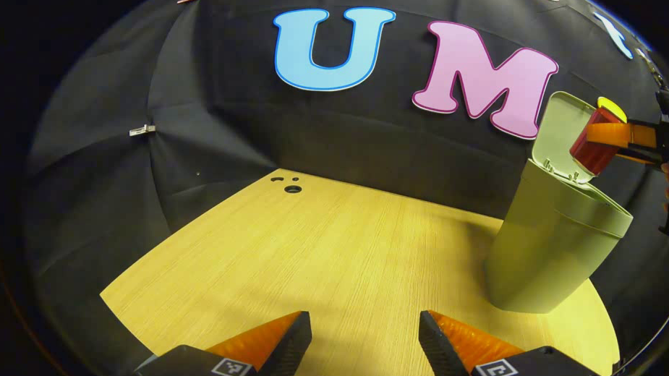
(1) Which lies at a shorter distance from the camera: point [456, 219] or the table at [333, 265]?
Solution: table at [333, 265]
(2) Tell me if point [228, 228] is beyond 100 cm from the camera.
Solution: no
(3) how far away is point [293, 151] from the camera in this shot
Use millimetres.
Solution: 748
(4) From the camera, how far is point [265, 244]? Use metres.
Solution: 0.467
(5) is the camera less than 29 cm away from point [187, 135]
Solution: no
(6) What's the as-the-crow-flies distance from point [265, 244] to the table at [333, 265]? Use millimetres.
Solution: 156
